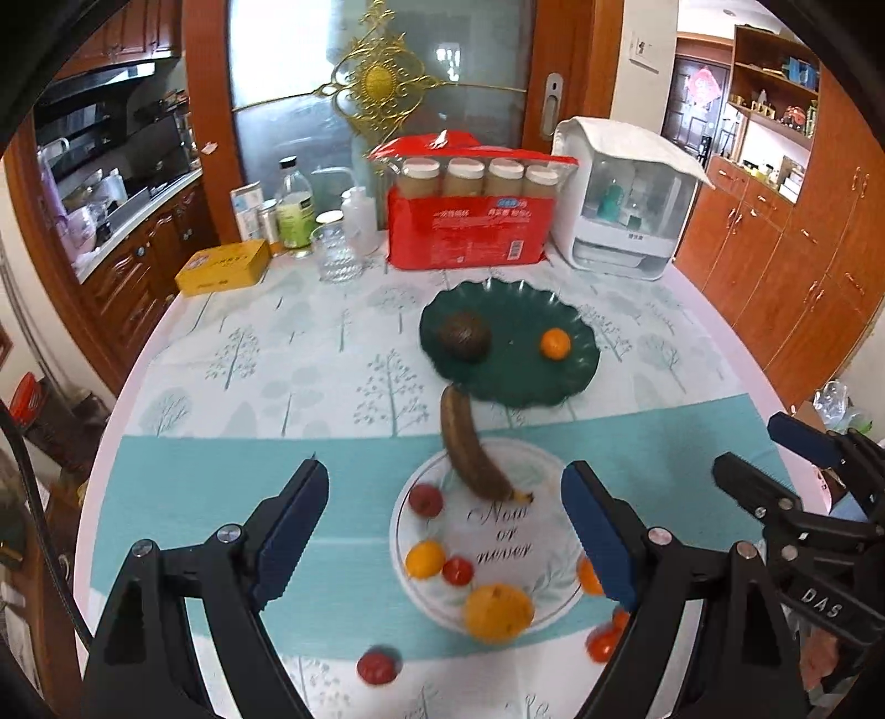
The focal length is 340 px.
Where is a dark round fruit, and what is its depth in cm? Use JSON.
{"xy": [425, 500], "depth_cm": 28.6}
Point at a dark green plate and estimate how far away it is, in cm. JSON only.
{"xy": [514, 375], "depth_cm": 41.4}
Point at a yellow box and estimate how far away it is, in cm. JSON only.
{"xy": [235, 265], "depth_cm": 50.6}
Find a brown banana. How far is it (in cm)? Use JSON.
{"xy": [471, 463], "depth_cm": 30.6}
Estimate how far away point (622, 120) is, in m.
0.514
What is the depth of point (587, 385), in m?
0.380
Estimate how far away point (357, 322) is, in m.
0.475
